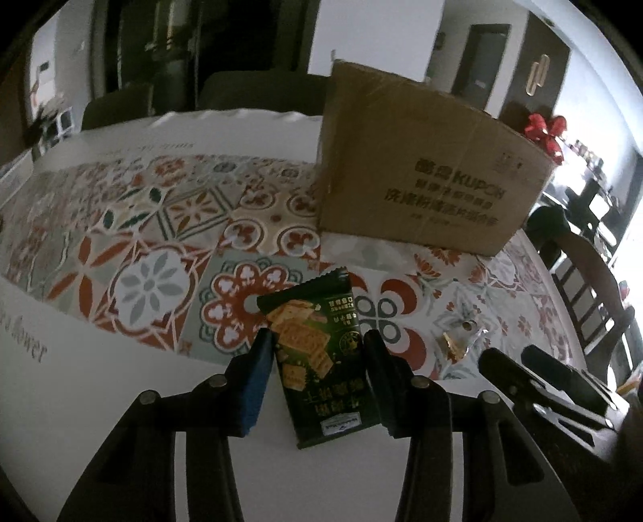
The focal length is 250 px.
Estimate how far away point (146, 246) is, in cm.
19.1
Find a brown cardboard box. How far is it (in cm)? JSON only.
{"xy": [416, 166], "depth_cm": 17.1}
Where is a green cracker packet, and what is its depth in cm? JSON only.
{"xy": [313, 321], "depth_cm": 12.0}
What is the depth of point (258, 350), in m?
0.10
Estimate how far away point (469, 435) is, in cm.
5.6
